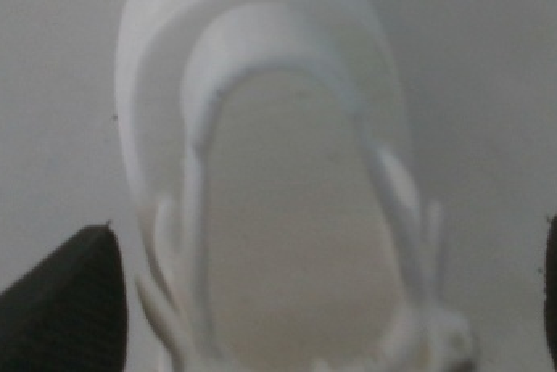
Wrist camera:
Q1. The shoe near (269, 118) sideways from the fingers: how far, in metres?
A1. 0.013 metres left

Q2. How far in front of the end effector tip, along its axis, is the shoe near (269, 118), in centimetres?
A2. 1.8 centimetres

